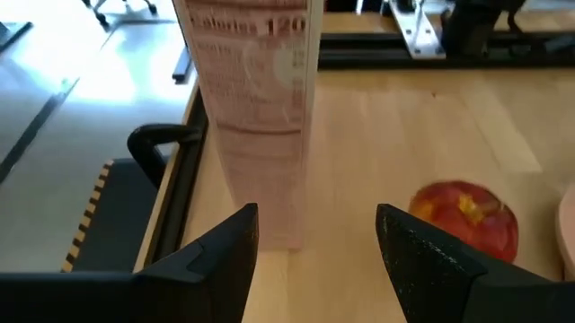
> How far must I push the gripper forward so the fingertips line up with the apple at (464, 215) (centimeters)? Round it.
Around 8cm to go.
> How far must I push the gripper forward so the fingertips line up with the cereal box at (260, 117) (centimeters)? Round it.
Around 3cm to go.
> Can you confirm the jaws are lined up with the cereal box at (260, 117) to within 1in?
No.
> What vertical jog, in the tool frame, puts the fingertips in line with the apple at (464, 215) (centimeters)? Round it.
It's 5cm down in the gripper's frame.
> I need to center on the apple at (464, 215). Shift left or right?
Pretty sure it's right.
